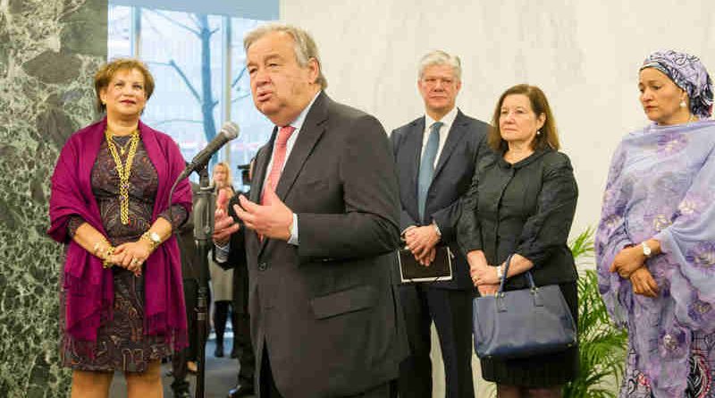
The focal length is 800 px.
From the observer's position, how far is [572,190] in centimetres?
324

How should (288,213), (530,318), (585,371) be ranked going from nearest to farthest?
(288,213) → (530,318) → (585,371)

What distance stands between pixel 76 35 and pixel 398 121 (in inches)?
81.0

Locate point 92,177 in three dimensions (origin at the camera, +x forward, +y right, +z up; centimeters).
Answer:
(332, -109, 9)

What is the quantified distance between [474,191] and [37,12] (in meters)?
2.41

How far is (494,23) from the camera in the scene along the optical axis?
4652 millimetres

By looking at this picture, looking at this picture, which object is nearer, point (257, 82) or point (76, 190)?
point (257, 82)

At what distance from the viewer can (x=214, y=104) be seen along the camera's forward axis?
29.9 ft

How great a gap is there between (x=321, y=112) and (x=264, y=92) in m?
0.16

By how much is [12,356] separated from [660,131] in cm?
315

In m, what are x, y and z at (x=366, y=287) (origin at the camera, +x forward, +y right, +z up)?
(2.15, 0.03, -0.24)

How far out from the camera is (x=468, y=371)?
3777 mm

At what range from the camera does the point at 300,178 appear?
2.14m

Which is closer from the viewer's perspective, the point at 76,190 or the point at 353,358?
the point at 353,358

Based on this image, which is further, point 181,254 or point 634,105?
point 181,254

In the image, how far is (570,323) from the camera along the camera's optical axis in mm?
3121

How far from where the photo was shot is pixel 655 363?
2.85 metres

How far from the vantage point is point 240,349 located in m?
5.54

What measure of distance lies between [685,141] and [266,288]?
164 cm

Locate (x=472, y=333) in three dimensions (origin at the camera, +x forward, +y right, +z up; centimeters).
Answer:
(380, 54, -63)

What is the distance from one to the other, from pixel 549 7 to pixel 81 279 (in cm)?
275

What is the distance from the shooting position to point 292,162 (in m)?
2.17

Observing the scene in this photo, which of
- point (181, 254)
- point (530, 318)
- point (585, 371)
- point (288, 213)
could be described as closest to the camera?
point (288, 213)
